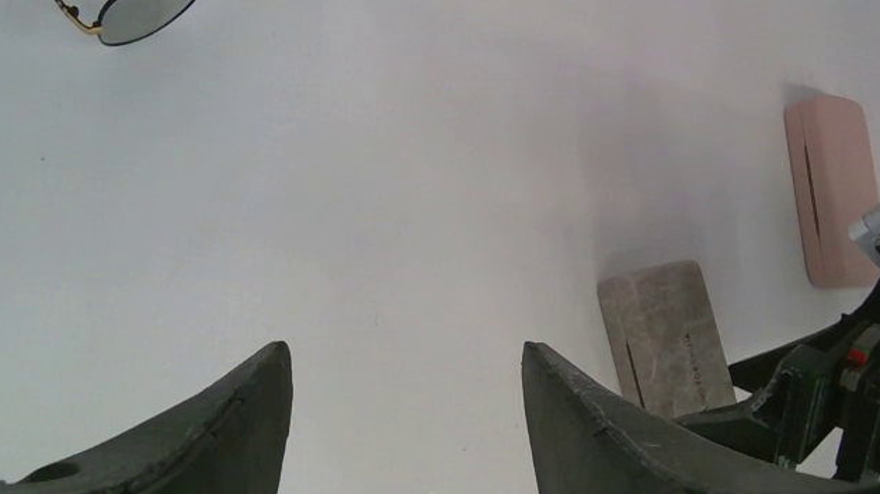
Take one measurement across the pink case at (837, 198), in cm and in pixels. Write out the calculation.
Physical size ≈ 16.2 cm
Opposite edges: (822, 95), (850, 287)
Apparent size = √((850 - 822)² + (287 - 95)²) = 194 px
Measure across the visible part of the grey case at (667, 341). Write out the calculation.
Physical size ≈ 7.1 cm
Opposite edges: (612, 356), (715, 329)
Apparent size = √((715 - 612)² + (356 - 329)²) = 106 px
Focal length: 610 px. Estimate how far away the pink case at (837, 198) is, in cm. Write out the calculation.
Depth = focal length · physical size / apparent size = 610 · 16.2 / 194 = 50.9 cm
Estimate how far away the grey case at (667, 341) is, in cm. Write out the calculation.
Depth = focal length · physical size / apparent size = 610 · 7.1 / 106 = 40.9 cm
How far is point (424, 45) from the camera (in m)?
0.37
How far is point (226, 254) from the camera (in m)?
0.30
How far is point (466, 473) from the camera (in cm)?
33.8
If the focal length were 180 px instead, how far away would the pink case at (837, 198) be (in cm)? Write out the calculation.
Depth = focal length · physical size / apparent size = 180 · 16.2 / 194 = 15.0 cm
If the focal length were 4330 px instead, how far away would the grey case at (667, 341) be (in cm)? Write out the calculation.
Depth = focal length · physical size / apparent size = 4330 · 7.1 / 106 = 290.0 cm
